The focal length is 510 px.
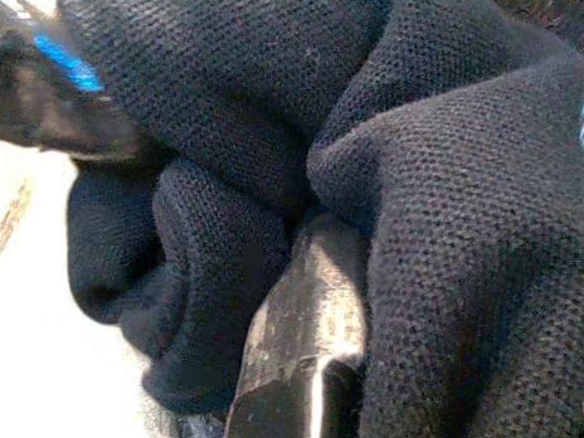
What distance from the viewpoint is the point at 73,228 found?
87 millimetres

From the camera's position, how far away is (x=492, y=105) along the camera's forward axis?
59 mm

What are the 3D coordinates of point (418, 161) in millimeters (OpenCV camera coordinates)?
(14, -6, 56)

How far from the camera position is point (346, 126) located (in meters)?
0.068

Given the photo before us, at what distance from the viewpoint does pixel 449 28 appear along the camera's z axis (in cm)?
6.7

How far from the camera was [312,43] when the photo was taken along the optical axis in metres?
0.067

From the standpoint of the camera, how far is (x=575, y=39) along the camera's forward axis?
42.9 cm

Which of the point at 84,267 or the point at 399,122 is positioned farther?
the point at 84,267

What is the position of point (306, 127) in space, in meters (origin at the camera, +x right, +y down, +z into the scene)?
(0.002, -0.013, 0.072)

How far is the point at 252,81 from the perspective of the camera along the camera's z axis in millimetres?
66

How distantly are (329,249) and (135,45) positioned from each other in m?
0.035

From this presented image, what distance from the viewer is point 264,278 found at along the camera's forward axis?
0.077 meters

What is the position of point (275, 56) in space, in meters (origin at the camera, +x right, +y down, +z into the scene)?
(-0.002, -0.021, 0.066)

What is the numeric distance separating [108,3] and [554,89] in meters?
0.057

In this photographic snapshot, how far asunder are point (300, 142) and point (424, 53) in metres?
0.021

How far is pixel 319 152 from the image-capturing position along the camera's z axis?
0.230 ft

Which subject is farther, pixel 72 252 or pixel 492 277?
pixel 72 252

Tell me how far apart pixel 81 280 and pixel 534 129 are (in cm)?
7.5
